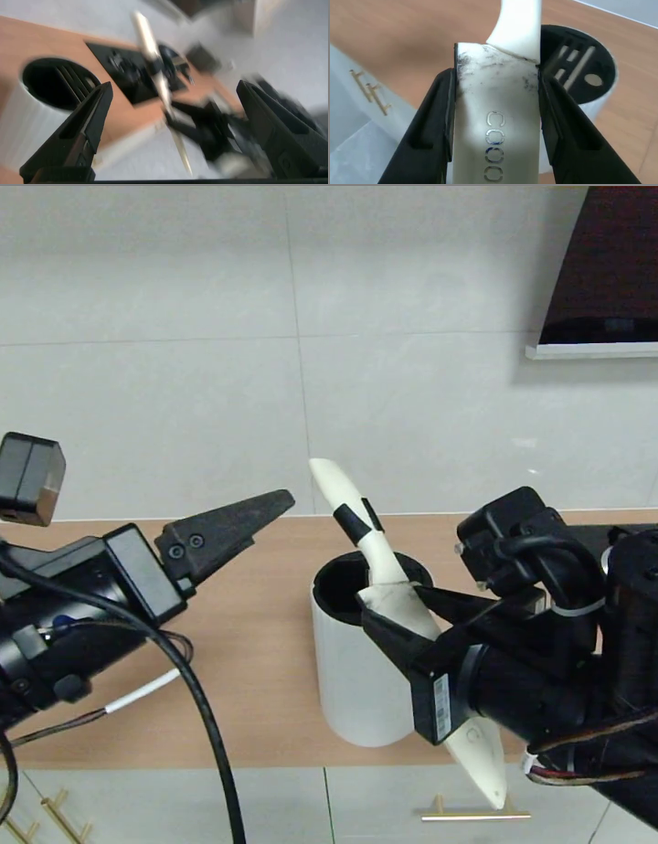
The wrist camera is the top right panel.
Roughly how far is the spot at pixel 373,181 from the bench @ 393,20 in the actual scene? [centimetres] Answer in a sentence.

A straight line from the spot at pixel 373,181 to the bench @ 393,20 would be 95.3 centimeters long.

distance from camera to the bench @ 393,20? [centimetres] Answer in a sentence.

The estimated depth of the bench @ 393,20 from the camera is 75.4 centimeters.

I'm trying to tell which is farther from the camera, the spot at pixel 587,57 or the spot at pixel 433,60. Answer in a sentence.

Depth comparison of the spot at pixel 587,57 and the spot at pixel 433,60: the farther is the spot at pixel 433,60.

Does the spot at pixel 373,181 or the spot at pixel 345,12 sit farther from the camera? Answer in a sentence.

Measured from the camera, the farther of the spot at pixel 373,181 and the spot at pixel 345,12 is the spot at pixel 373,181.

Which one is more in the foreground, the spot at pixel 340,146 or the spot at pixel 447,3? Answer in a sentence.

Of the spot at pixel 340,146 and the spot at pixel 447,3, the one in front from the camera's view is the spot at pixel 447,3.

How far does the spot at pixel 595,31 lie from the point of view of this shot? [centimetres] Answer in a sentence.

Relative to the camera, the spot at pixel 595,31 sits at a depth of 69.2 centimeters.

What distance is there between the spot at pixel 340,146 and the spot at pixel 433,60? [centimetres] Answer in a sentence.

Measured in 3D, the distance from the spot at pixel 340,146 to the spot at pixel 433,60 is 112.7 centimeters.

